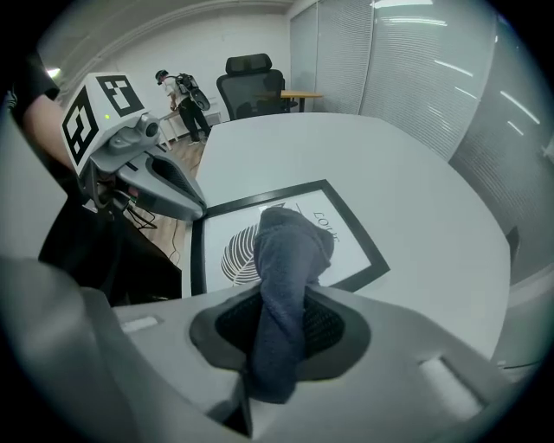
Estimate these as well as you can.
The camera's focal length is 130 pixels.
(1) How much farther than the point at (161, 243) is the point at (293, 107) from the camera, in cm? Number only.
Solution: 121.3
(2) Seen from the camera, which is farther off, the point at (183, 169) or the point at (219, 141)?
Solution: point at (219, 141)
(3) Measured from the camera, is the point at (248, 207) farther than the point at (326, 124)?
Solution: no
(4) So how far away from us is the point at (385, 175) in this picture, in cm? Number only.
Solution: 22.5
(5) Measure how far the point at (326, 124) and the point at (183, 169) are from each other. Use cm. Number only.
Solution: 49.1
